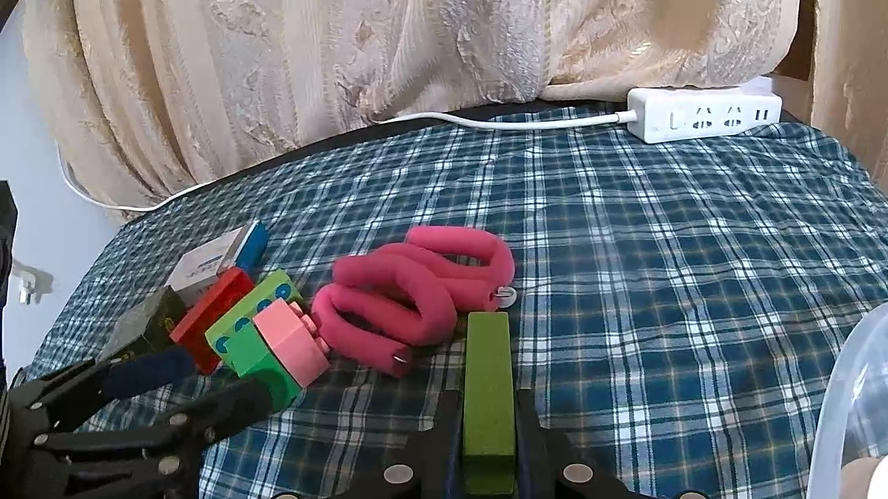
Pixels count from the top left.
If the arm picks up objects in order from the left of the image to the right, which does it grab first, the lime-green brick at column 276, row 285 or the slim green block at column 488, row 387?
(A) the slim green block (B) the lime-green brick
B

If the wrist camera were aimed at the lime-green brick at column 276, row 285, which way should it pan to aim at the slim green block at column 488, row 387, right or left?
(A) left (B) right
B

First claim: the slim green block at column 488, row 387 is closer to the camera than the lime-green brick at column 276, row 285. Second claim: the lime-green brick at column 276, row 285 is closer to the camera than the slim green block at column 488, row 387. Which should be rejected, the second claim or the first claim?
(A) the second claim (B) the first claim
A

